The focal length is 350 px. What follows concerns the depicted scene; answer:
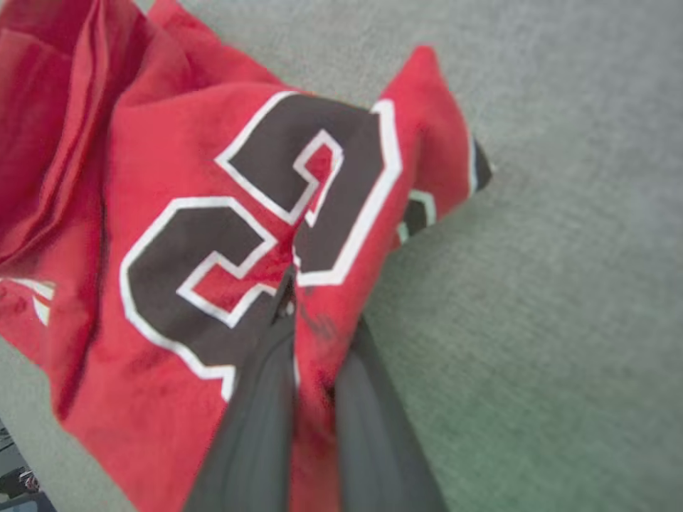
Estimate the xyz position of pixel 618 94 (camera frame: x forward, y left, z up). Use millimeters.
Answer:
(127, -98, 57)

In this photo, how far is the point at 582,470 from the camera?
10.4 centimetres

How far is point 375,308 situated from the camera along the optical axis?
0.127 meters

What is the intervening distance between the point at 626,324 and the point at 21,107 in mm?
225

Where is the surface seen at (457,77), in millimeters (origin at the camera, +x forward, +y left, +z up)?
(142, -46, 72)

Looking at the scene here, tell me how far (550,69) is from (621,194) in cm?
5.5

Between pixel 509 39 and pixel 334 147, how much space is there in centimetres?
9.3

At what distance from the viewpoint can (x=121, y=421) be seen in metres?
0.104

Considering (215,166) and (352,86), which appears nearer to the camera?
(215,166)

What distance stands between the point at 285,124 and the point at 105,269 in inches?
3.48

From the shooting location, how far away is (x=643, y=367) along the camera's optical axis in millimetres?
106

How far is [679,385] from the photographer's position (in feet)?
0.338

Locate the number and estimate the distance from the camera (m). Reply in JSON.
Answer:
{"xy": [284, 185], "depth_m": 0.112}

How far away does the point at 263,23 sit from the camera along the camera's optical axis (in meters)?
0.176

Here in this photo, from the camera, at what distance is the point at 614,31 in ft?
0.443

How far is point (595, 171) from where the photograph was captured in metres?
0.122

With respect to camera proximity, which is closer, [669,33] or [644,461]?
[644,461]
